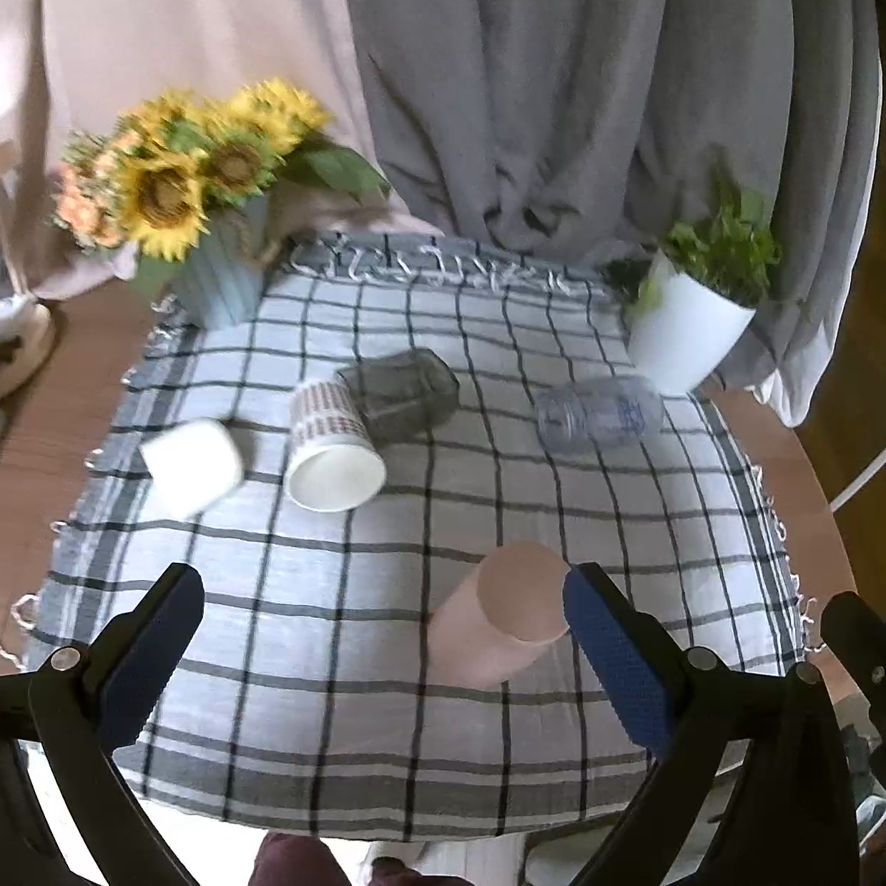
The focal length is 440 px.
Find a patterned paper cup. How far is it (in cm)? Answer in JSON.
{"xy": [335, 470], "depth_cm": 31.0}
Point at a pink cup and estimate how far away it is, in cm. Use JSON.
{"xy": [501, 616], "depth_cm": 19.3}
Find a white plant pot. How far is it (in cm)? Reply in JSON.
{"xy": [676, 345], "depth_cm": 41.0}
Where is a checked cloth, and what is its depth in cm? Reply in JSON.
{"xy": [299, 713], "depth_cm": 24.3}
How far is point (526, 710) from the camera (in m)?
0.249
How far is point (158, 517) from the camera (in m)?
0.323
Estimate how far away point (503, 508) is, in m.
0.350
